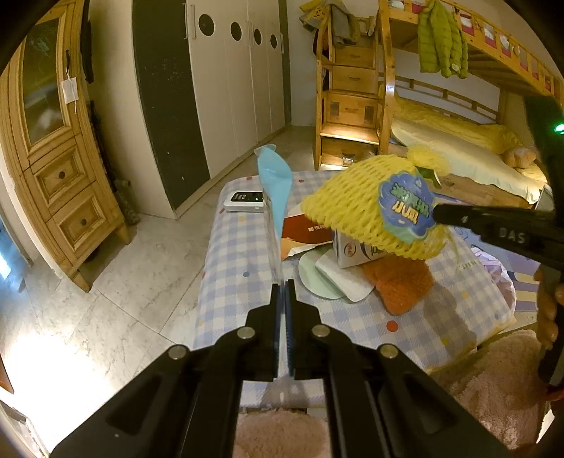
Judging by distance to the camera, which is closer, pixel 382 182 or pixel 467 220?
pixel 467 220

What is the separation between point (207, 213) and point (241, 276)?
0.960m

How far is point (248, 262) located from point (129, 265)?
2.987 feet

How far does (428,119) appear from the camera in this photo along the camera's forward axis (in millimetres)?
1597

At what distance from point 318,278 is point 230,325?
4.78 inches

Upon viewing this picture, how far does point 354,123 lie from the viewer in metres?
1.458

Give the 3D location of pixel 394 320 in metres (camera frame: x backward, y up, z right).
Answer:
(-0.216, -0.095, 0.132)

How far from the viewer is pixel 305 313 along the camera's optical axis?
9.4cm

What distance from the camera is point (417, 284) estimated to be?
0.702 ft

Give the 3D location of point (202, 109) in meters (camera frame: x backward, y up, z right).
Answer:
(-1.056, 0.760, -0.465)

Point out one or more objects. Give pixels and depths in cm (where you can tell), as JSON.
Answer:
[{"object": "small carton", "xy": [356, 252], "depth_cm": 25.0}, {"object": "tablecloth", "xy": [240, 268], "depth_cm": 29.3}, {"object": "orange foam net", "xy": [402, 282]}, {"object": "red-brown envelope", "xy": [307, 229], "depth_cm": 31.3}, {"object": "thin plastic bag", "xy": [275, 187], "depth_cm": 12.5}]

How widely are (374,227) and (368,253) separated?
0.082 meters

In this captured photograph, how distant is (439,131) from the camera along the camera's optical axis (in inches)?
55.80

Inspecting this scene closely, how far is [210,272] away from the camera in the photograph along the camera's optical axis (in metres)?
0.299

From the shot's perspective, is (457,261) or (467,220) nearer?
(467,220)

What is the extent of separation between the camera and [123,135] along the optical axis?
802mm

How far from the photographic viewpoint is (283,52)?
1.785 metres

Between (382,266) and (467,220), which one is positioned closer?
(467,220)
